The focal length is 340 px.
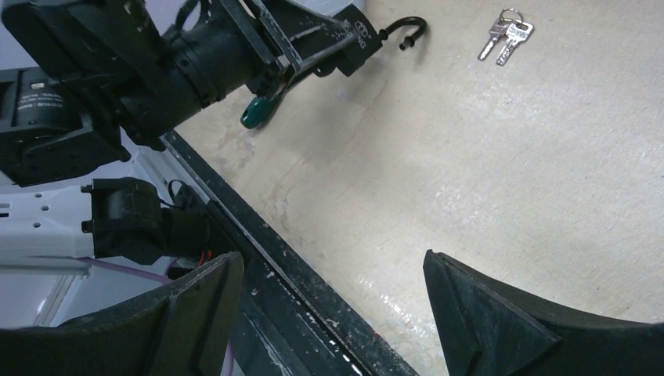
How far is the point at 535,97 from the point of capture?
28.3 centimetres

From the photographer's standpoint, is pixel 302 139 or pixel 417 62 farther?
pixel 302 139

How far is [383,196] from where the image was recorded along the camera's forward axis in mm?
343

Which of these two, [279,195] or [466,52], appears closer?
[466,52]

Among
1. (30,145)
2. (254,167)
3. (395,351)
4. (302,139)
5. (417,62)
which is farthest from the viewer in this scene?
(254,167)

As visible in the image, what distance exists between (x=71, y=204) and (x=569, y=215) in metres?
0.452

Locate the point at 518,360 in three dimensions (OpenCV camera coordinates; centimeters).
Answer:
(3.9, 3.6, 7.3)

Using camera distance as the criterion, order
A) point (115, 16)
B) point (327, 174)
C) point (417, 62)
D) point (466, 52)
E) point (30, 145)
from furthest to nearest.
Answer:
point (327, 174) → point (417, 62) → point (466, 52) → point (30, 145) → point (115, 16)

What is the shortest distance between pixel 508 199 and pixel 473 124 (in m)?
0.076

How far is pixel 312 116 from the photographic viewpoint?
423 mm

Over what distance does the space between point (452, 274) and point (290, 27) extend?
25.2 centimetres

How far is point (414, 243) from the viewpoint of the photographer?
31.4 centimetres

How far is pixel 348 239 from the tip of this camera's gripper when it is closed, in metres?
0.208

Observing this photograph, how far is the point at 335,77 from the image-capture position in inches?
16.35

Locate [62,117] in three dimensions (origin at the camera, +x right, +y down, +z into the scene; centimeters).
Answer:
(-19.1, -5.2, 23.2)

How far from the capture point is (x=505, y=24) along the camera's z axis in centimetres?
30.9

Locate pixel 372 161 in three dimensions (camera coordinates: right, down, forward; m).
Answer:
(0.036, -0.033, 0.360)

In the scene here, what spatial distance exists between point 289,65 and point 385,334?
0.824ft

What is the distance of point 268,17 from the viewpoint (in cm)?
26.7

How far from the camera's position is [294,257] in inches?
15.40

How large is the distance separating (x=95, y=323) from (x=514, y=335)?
0.087 m

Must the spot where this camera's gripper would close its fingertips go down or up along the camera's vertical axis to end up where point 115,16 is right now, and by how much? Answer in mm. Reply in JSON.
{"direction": "up", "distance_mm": 130}

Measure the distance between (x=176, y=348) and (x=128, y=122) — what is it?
0.225m

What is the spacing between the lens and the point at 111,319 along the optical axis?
0.070 metres

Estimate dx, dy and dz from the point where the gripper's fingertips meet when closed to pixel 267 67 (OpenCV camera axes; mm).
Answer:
(-55, -127, 126)

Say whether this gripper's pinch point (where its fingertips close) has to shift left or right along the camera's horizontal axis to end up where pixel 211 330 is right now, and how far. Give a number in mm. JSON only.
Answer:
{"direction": "left", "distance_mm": 39}

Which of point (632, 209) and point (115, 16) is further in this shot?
point (632, 209)
